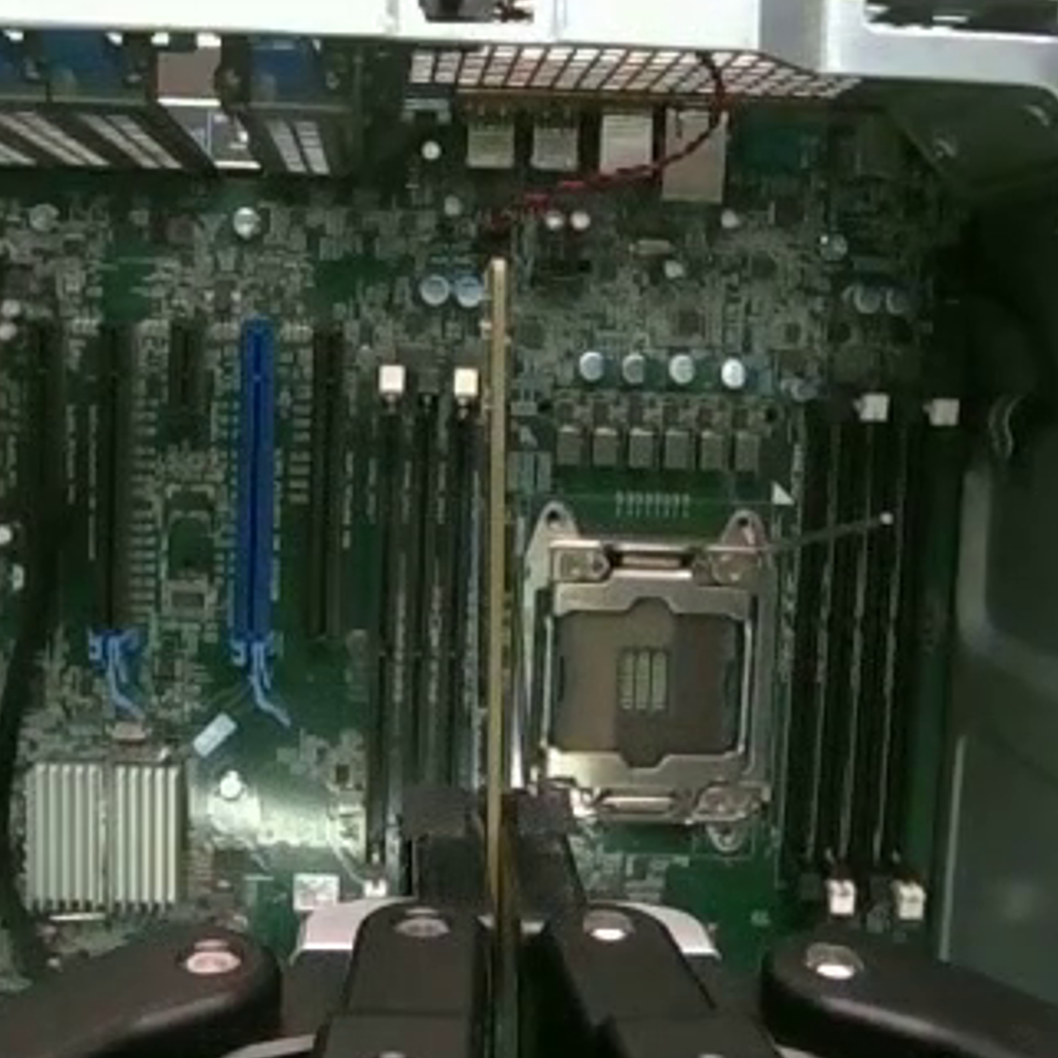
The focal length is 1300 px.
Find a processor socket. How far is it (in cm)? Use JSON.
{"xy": [650, 631], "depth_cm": 38.2}
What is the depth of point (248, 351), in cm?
37.3
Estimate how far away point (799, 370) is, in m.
0.380
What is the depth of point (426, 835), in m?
0.141
